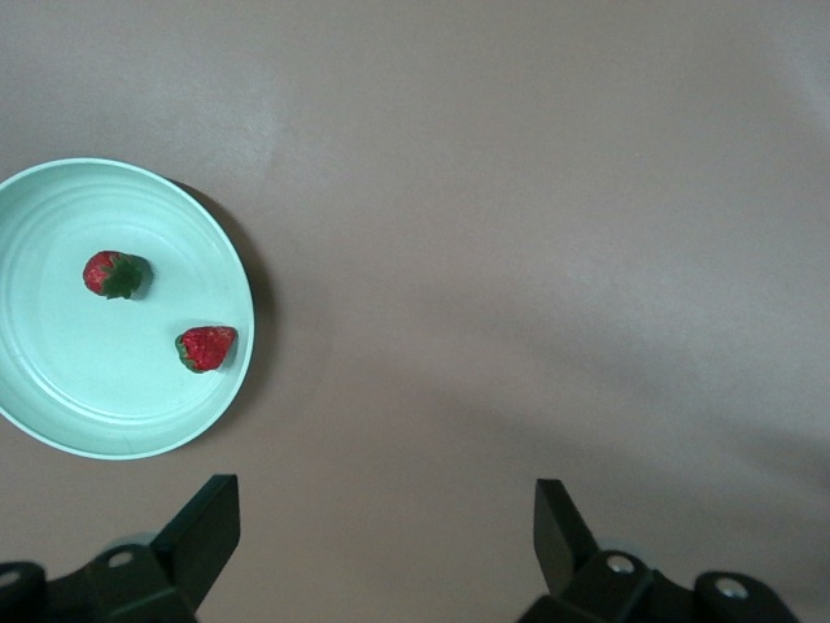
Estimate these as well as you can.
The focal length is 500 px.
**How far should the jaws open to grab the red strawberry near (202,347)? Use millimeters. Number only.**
31

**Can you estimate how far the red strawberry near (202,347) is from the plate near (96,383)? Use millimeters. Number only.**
98

